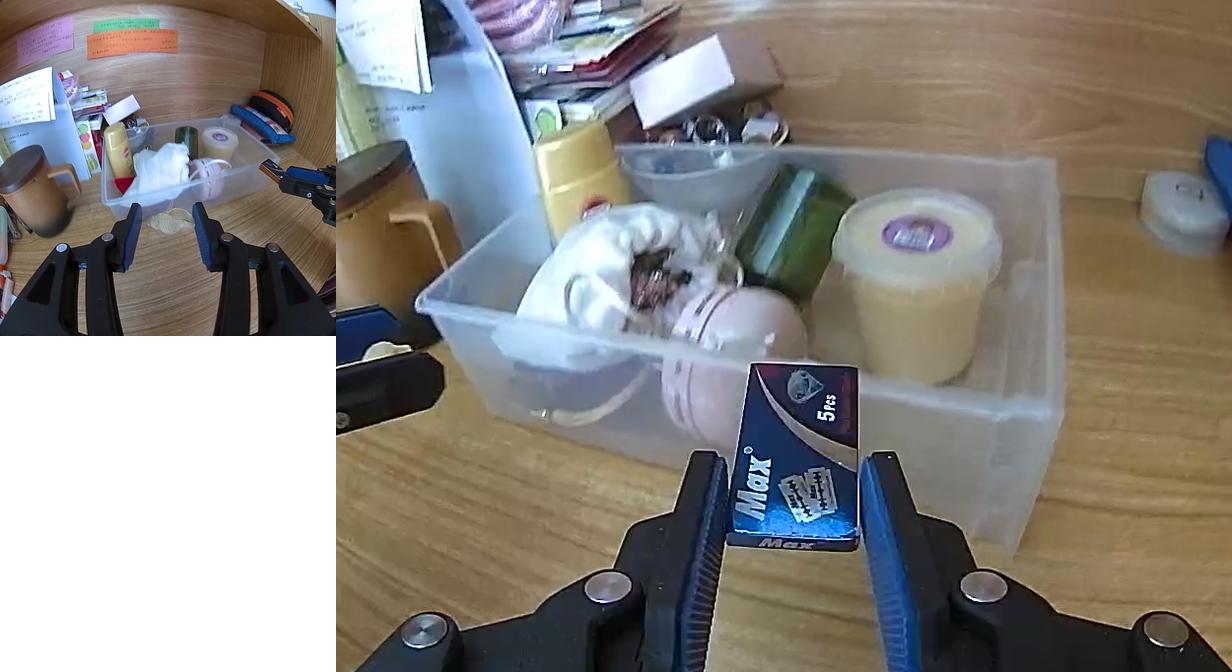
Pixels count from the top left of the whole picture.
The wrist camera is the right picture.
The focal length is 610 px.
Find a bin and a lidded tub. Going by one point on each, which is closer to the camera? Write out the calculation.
Bin: at (1005, 447), depth ≈ 16.3 cm
Lidded tub: at (917, 270), depth ≈ 22.5 cm
Comparison: 16.3 < 22.5
Answer: bin
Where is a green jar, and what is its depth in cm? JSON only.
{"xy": [793, 235], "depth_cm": 26.4}
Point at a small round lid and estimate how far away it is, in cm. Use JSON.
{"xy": [1183, 201], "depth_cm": 32.1}
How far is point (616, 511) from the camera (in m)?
0.231
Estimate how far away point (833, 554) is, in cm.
20.7
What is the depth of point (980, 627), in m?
0.071
